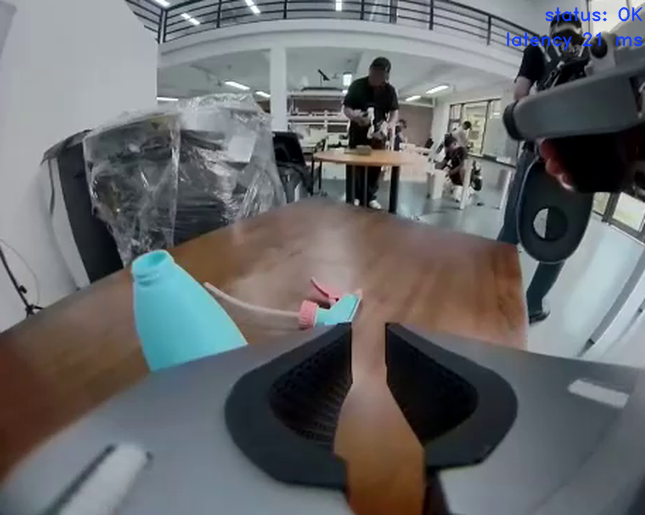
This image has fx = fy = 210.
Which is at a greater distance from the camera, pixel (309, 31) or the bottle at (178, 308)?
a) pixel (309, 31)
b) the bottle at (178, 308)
a
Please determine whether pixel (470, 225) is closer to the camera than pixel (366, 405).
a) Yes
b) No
b
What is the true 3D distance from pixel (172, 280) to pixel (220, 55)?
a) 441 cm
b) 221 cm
a
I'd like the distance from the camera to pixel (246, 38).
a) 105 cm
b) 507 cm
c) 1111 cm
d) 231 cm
d
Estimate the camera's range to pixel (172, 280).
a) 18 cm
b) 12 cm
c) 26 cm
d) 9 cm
b
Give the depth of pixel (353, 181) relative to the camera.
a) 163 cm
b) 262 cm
a
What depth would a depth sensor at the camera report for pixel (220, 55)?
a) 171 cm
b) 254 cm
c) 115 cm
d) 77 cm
b
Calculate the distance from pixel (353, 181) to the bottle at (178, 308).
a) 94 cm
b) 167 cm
b
